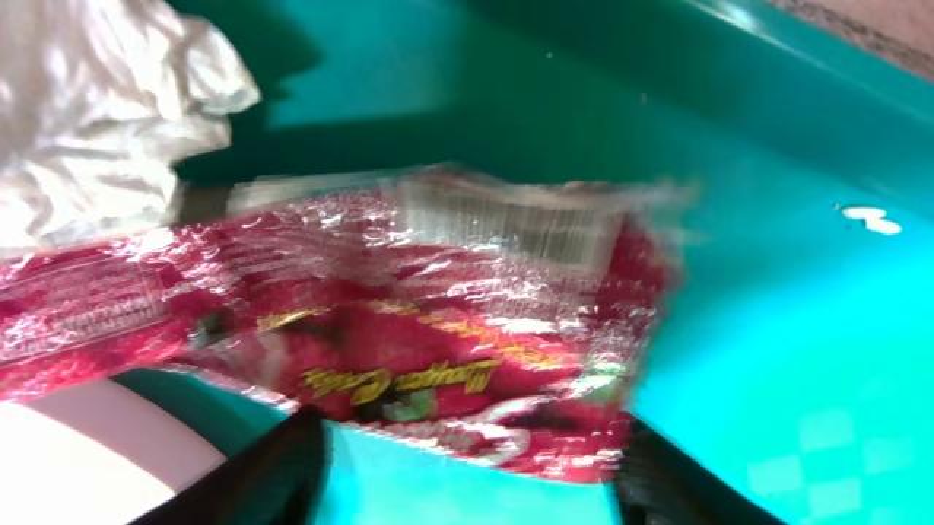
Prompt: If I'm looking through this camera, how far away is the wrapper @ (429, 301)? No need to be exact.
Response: 3 inches

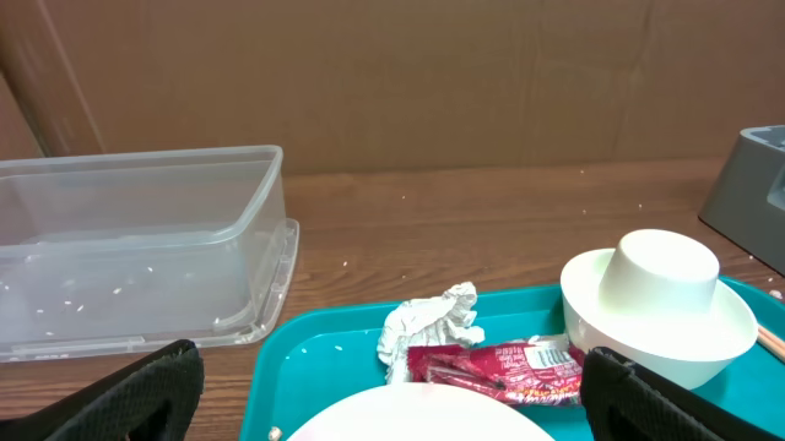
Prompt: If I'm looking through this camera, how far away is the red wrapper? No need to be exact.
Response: 11 inches

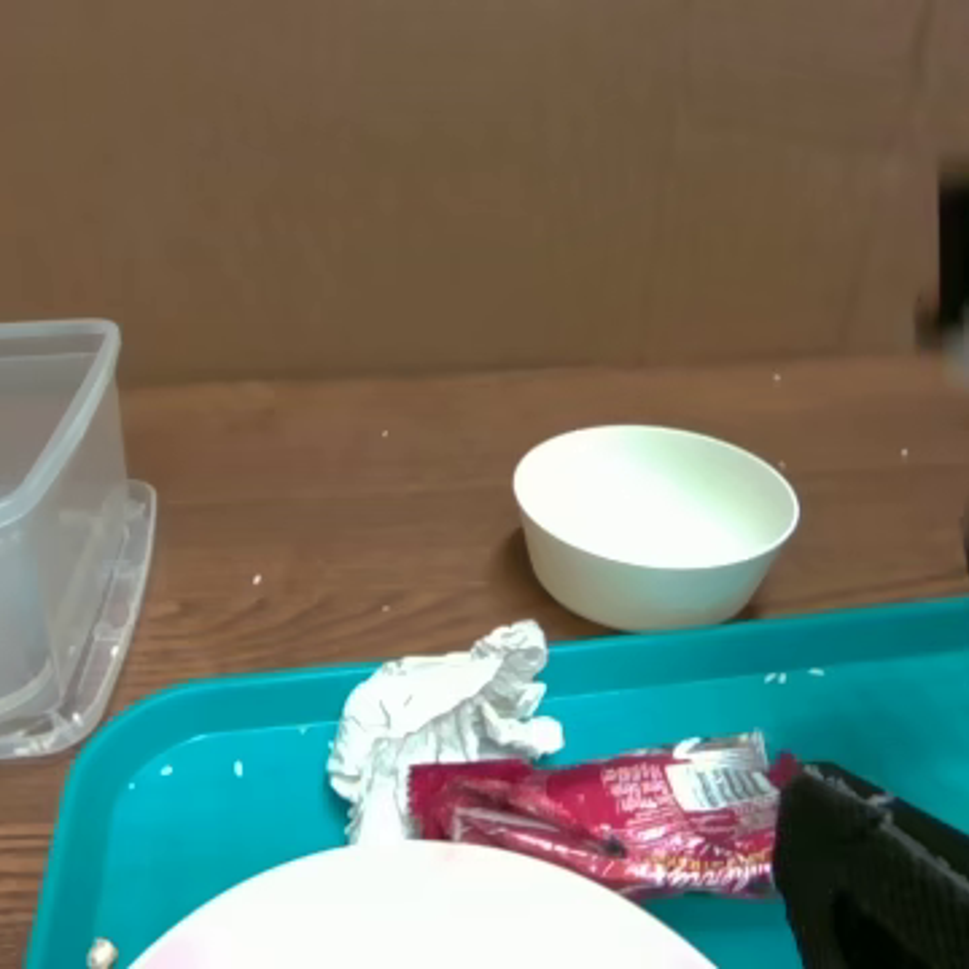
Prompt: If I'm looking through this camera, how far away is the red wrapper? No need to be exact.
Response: 11 inches

